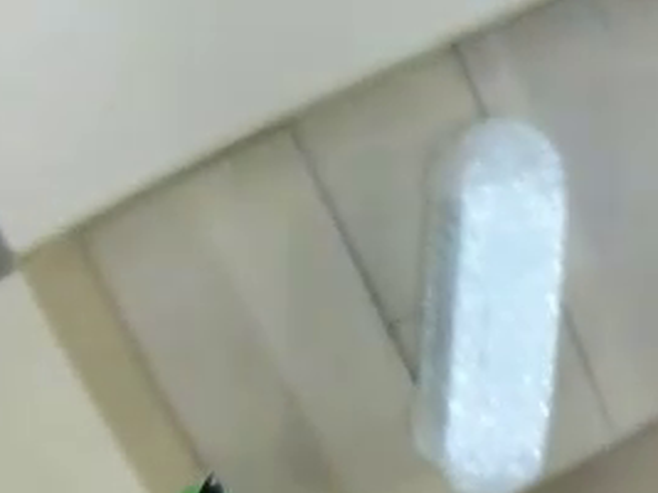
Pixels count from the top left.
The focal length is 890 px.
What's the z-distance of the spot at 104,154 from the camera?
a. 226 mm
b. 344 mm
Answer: b.
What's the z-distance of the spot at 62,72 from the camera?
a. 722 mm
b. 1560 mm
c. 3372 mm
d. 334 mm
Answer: d.
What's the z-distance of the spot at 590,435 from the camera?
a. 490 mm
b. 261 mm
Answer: a.
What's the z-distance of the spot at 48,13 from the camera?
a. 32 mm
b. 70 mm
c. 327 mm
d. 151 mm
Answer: c.
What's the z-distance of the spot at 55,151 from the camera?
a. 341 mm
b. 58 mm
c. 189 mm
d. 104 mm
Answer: a.
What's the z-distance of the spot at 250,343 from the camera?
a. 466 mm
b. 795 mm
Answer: a.
